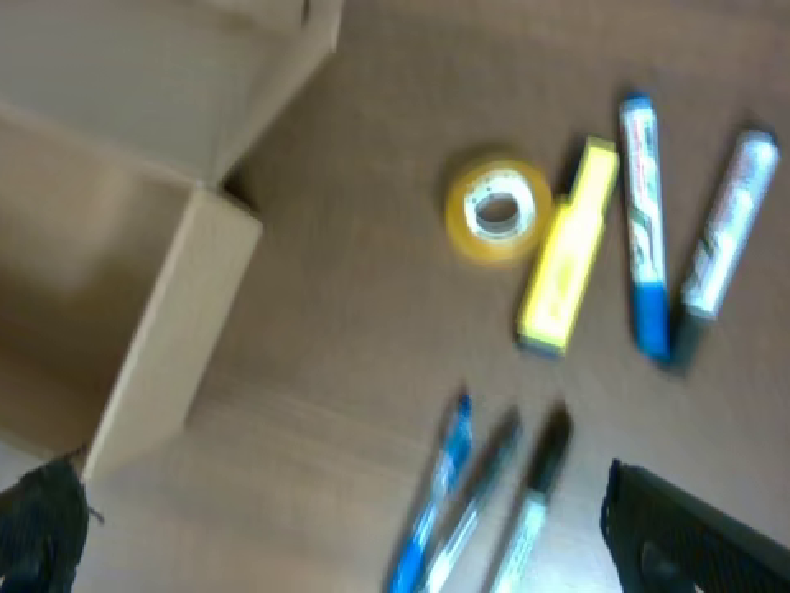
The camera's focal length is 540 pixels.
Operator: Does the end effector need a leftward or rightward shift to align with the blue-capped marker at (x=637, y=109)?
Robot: right
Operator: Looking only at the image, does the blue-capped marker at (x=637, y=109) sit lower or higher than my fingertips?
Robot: higher
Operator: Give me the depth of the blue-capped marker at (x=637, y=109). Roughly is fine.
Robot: roughly 287 millimetres
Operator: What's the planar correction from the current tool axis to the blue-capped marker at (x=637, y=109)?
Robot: 155 millimetres to the right, 43 millimetres up
